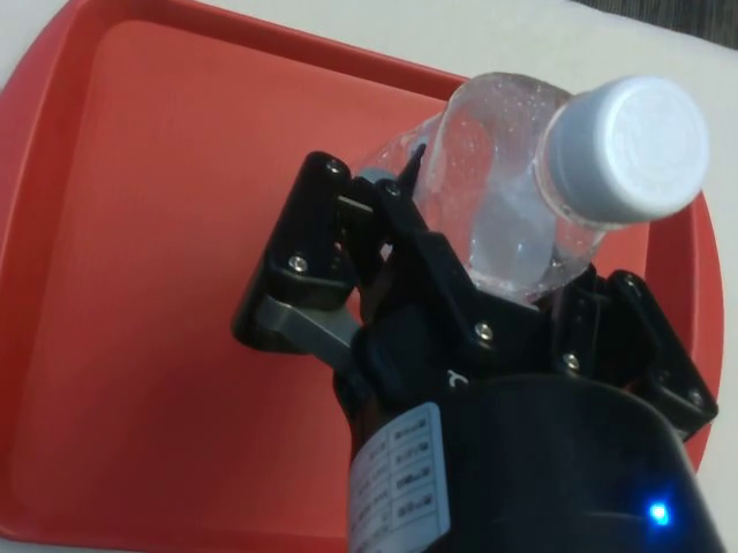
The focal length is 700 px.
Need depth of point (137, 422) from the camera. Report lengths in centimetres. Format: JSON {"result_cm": 33.3}
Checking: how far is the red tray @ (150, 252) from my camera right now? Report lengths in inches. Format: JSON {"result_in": 13.4}
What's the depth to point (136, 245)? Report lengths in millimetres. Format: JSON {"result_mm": 339}
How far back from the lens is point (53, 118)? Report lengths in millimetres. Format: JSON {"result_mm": 321}
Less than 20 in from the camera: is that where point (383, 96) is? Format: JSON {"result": true}
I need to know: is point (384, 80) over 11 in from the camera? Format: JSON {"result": true}
